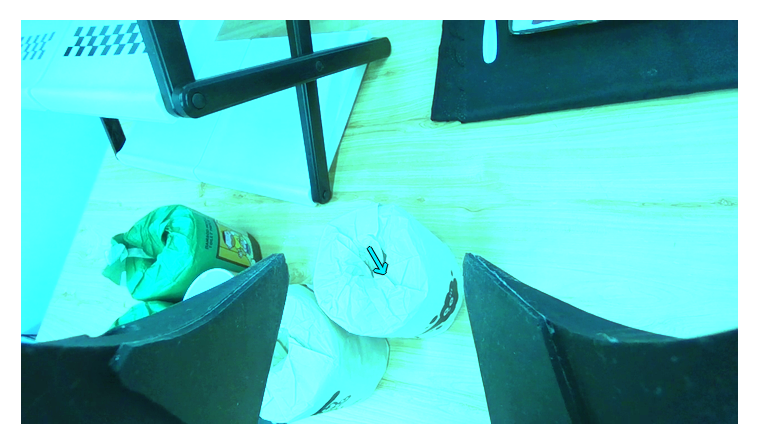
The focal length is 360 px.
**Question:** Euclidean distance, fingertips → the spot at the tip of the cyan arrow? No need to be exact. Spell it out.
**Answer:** five inches

